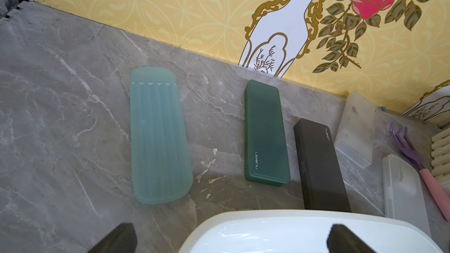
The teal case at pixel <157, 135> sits 244 millimetres from the gripper's fingertips.
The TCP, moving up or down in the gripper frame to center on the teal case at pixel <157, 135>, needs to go 73 millimetres down.
